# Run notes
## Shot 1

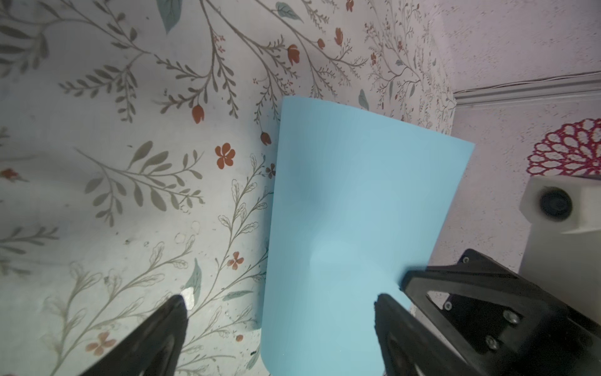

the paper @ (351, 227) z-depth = 13.0 cm
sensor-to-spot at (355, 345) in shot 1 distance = 16.2 cm
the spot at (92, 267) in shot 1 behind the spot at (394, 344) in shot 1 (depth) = 3.0 cm
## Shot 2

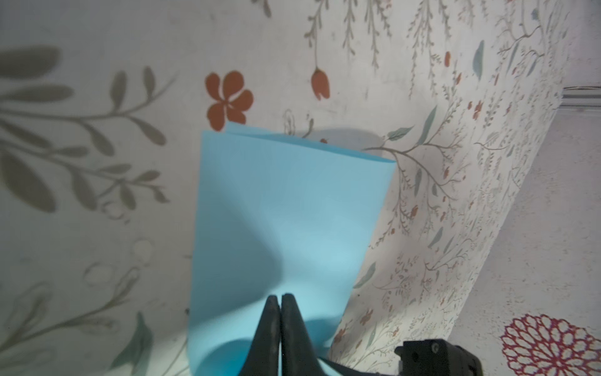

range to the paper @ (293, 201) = 9.1 cm
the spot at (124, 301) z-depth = 6.6 cm
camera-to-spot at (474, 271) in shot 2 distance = 46.9 cm
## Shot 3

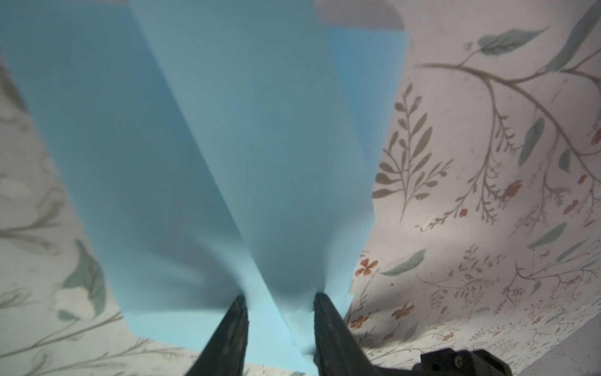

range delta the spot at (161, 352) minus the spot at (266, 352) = -2.3 cm
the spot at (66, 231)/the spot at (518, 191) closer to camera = The spot at (66, 231)
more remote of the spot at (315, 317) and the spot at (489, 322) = The spot at (489, 322)
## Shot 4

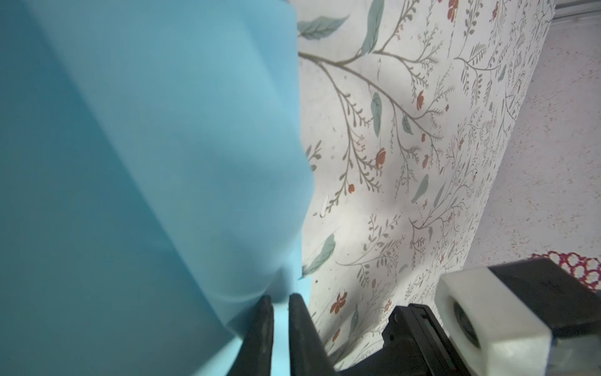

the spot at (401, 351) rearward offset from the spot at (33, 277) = 8.9 cm
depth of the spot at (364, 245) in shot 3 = 10.0 cm
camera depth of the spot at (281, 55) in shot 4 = 7.0 cm
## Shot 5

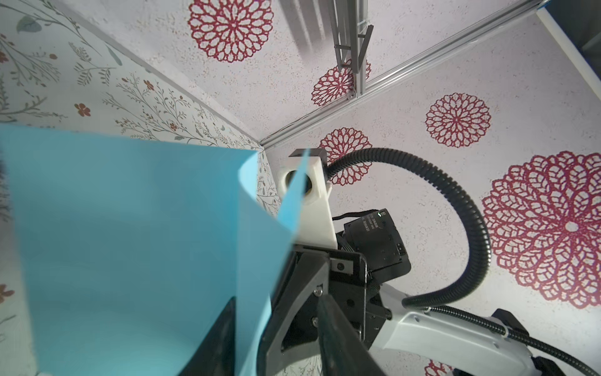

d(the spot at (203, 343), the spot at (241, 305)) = 1.7 cm
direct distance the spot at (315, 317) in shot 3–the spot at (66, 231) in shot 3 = 9.2 cm
